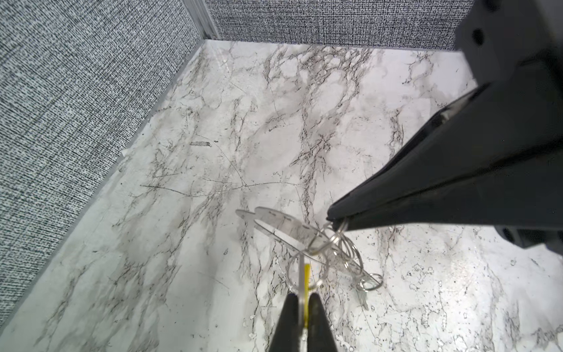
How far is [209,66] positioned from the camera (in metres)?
0.549

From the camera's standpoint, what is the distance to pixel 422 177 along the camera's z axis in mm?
73

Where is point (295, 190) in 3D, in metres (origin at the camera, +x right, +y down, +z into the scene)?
(0.025, 0.022, 0.351)

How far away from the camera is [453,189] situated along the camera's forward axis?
0.068 metres

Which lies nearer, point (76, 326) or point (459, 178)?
point (459, 178)

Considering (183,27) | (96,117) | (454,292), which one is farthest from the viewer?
(183,27)

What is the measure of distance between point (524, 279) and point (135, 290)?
50.4 cm

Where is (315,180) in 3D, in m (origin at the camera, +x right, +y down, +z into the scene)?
(0.056, 0.007, 0.352)

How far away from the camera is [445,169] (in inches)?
2.69

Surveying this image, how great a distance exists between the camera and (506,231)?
4.00 inches

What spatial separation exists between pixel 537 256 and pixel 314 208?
0.277m

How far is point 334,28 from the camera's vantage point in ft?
1.750

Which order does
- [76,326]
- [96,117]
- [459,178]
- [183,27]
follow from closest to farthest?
[459,178] → [76,326] → [96,117] → [183,27]

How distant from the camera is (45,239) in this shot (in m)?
0.413

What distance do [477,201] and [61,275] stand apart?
52.3 centimetres

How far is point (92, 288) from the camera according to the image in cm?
35.2

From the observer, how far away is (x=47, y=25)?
38.3 centimetres

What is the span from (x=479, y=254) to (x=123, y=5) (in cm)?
71.7

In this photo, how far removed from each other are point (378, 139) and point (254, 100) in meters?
0.255

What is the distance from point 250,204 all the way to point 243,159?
8.3cm

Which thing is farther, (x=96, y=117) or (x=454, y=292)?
(x=96, y=117)

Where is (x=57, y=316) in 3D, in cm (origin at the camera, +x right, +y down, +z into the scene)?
(-31.7, 18.7, 34.4)
